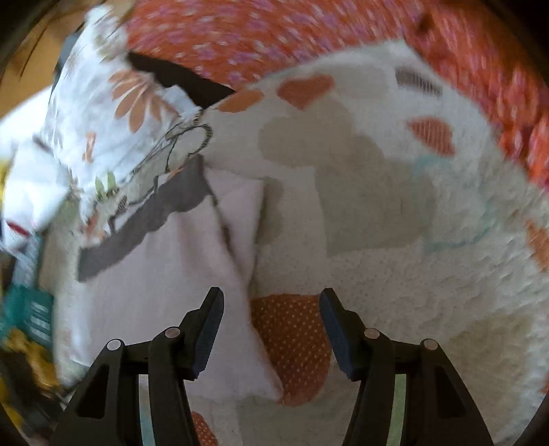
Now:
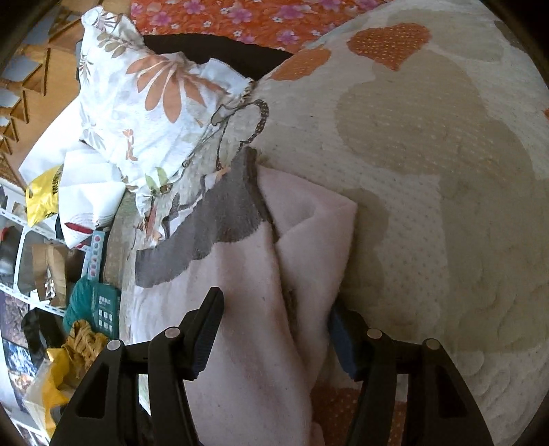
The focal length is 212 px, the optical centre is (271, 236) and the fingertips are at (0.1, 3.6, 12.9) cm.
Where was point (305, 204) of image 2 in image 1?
[234, 186]
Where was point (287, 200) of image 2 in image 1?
[222, 184]
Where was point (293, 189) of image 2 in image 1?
[227, 178]
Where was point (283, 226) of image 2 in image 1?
[220, 197]
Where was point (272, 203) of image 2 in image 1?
[213, 185]
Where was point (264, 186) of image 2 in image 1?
[208, 176]
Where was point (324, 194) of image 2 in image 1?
[245, 179]
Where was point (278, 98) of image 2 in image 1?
[220, 124]
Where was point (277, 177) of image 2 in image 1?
[216, 172]
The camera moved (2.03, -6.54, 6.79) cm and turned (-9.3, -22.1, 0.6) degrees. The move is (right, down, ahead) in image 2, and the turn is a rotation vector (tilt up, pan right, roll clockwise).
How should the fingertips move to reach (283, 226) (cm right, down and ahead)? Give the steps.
Same point in image 1: (220, 197)
Lens distortion: small
Without the rotation = (220, 197) rotated by (9.3, 22.1, -0.6) degrees = (302, 161)
Shift in y = 161 - 226 = -65 px
Pixels from centre = 161 - 236 = -75 px
Depth = (focal length · move down - pixels from centre · move ahead) / shift = (212 · (-6.54) - (-75) · 6.79) / (-65) = (-1386.48 - (-509.25)) / (-65) = -877.23 / (-65) = 13.5 cm
Right of the camera = (x - centre x) · depth / focal length = (283 - 271) · 13.5 / 212 = 0.8 cm
Down from the camera = (y - centre y) · depth / focal length = (226 - 236) · 13.5 / 212 = -0.6 cm
From the fingertips = (right, down, depth) - fingertips = (0.8, -0.6, 13.5) - (0.1, 3.6, 12.9) = (0.7, -4.2, 0.6) cm
Between the fingers? no
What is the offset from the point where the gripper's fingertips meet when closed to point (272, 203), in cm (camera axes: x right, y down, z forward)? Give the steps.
Same point in image 1: (213, 185)
Lens distortion: small
Without the rotation = (213, 185) rotated by (9.3, 22.1, -0.6) degrees = (295, 149)
Shift in y = 149 - 203 = -54 px
Pixels from centre = 149 - 236 = -87 px
Depth = (focal length · move down - pixels from centre · move ahead) / shift = (212 · (-6.54) - (-87) · 6.79) / (-54) = (-1386.48 - (-590.73)) / (-54) = -795.75 / (-54) = 14.7 cm
Right of the camera = (x - centre x) · depth / focal length = (272 - 271) · 14.7 / 212 = 0.1 cm
Down from the camera = (y - centre y) · depth / focal length = (203 - 236) · 14.7 / 212 = -2.3 cm
From the fingertips = (right, down, depth) - fingertips = (0.1, -2.3, 14.7) - (0.1, 3.6, 12.9) = (0.0, -5.9, 1.8) cm
Between the fingers? no
